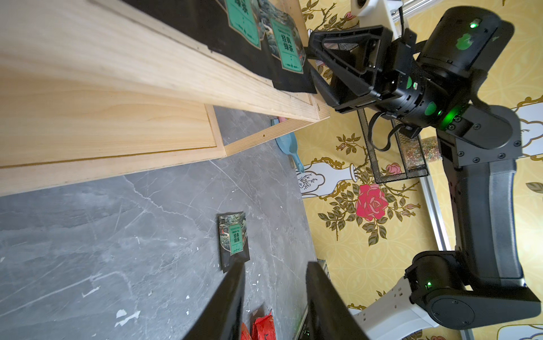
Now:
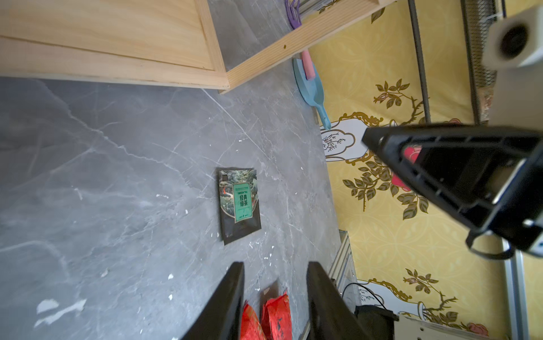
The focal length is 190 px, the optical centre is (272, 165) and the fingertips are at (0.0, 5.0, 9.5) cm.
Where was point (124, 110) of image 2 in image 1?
[162, 182]
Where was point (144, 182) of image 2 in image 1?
[172, 229]
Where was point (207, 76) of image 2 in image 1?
[212, 152]
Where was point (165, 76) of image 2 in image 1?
[187, 158]
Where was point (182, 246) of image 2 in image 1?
[194, 275]
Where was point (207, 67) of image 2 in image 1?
[212, 145]
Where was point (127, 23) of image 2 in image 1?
[167, 130]
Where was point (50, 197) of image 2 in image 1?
[124, 243]
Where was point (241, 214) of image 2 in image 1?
[235, 248]
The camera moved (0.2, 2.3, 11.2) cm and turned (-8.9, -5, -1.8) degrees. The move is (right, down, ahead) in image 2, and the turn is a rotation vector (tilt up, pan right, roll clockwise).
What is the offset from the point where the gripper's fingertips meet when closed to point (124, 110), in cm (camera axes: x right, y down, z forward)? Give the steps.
Same point in image 1: (162, 182)
Lens distortion: small
Without the rotation = (162, 182) rotated by (8.9, 5, 1.8) degrees = (183, 149)
Parallax in x = 183 - 124 = 59 px
Pixels from centre = 183 - 272 = -89 px
Depth = (focal length * move right - pixels from centre * move ahead) / parallax = (190 * 0.2 - (-89) * 11.2) / 59 = (38 - (-996.8)) / 59 = 1034.8 / 59 = 17.5 cm
Right of the camera ≈ -13.7 cm
Down from the camera ≈ -4.7 cm
From the fingertips = (right, down, depth) - fingertips = (-13.7, -4.7, 17.5) - (0.0, 5.0, 9.5) = (-13.7, -9.7, 8.0) cm
Between the fingers? no
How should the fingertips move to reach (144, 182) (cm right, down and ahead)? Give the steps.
Same point in image 1: (172, 229)
Lens distortion: small
Without the rotation = (172, 229) rotated by (8.9, 5, 1.8) degrees = (194, 193)
Parallax in x = 194 - 144 = 50 px
Pixels from centre = 194 - 272 = -78 px
Depth = (focal length * move right - pixels from centre * move ahead) / parallax = (190 * 0.2 - (-78) * 11.2) / 50 = (38 - (-873.6)) / 50 = 911.6 / 50 = 18.2 cm
Right of the camera = (x - centre x) * depth / focal length = (144 - 272) * 18.2 / 190 = -12.3 cm
Down from the camera = (y - centre y) * depth / focal length = (182 - 165) * 18.2 / 190 = 1.6 cm
From the fingertips = (right, down, depth) - fingertips = (-12.3, 1.6, 18.2) - (0.0, 5.0, 9.5) = (-12.3, -3.4, 8.7) cm
Between the fingers? no
